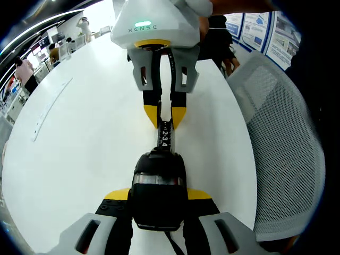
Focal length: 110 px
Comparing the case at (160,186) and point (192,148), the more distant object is point (192,148).
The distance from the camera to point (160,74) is 11.0 in.
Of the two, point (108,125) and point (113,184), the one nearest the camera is point (113,184).
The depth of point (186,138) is 7.3 in.
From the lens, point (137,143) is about 7.1 in away.
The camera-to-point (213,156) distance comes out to 6.7 in.
